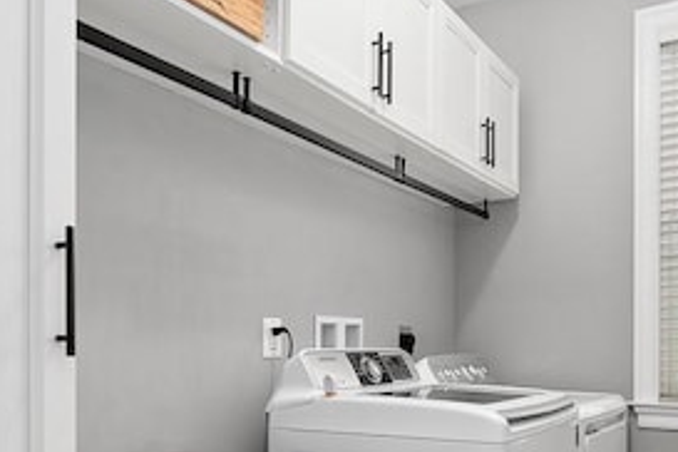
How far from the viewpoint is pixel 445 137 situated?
246 cm

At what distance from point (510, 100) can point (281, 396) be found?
1805mm

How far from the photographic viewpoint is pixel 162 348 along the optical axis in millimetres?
1795

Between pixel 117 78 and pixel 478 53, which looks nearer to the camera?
pixel 117 78

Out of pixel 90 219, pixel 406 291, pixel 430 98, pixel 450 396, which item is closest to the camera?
pixel 90 219

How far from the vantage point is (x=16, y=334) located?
909mm

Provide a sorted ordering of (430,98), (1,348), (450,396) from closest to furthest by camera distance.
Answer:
(1,348) → (450,396) → (430,98)

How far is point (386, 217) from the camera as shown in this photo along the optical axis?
8.95 feet

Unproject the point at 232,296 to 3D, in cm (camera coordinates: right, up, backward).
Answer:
(-31, -22, -201)

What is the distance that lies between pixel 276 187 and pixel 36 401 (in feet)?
4.51

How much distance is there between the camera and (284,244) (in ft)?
7.26

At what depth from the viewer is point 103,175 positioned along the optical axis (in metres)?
1.73

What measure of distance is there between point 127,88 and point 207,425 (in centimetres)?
91

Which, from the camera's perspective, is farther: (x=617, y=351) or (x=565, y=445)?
(x=617, y=351)

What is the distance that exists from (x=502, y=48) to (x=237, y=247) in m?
1.85

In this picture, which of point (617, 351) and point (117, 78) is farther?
point (617, 351)

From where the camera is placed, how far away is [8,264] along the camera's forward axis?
36.1 inches

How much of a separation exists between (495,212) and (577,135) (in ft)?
1.62

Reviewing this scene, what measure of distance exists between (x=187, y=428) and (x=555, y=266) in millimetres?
1833

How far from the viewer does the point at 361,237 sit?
8.43ft

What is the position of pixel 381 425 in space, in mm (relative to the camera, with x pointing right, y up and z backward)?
(112, -514, -1647)

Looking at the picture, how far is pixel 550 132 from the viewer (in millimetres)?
3069

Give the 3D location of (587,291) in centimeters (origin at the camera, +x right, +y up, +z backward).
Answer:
(110, -30, -285)
